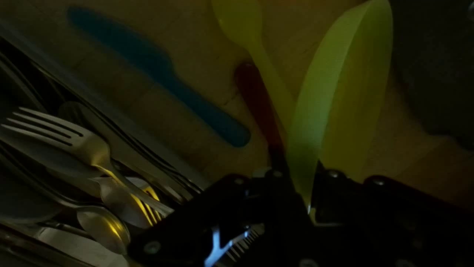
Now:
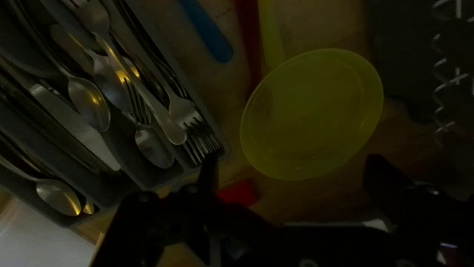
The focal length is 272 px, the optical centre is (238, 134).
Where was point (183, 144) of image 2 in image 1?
hidden
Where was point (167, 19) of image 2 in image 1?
[171, 121]
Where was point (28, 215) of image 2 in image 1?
out of view
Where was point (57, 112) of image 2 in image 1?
[71, 248]
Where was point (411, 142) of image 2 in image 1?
[461, 165]
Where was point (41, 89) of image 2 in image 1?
[49, 230]
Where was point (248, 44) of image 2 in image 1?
[264, 121]
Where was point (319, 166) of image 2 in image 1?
hidden
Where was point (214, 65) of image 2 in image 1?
[232, 150]
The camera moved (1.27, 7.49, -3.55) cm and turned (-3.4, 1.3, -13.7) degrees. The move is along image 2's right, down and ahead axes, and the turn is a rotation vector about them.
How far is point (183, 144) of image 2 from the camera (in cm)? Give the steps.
Match in image 1: hidden, so can't triangulate
Estimated depth: about 31.6 cm
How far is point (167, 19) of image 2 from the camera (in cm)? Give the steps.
Match in image 1: (171, 121)
Lens distortion: small
Without the rotation = (171, 121) rotated by (3.4, -1.3, 13.7) degrees = (171, 88)
Disparity in y = 88 - 19 = 69 px
Pixels from centre = 88 - 134 = -46 px
Depth = (focal length * move down - pixels from centre * move ahead) / disparity = (272 * 7.49 - (-46) * (-3.55)) / 69 = (2037.28 - 163.3) / 69 = 1873.98 / 69 = 27.2 cm
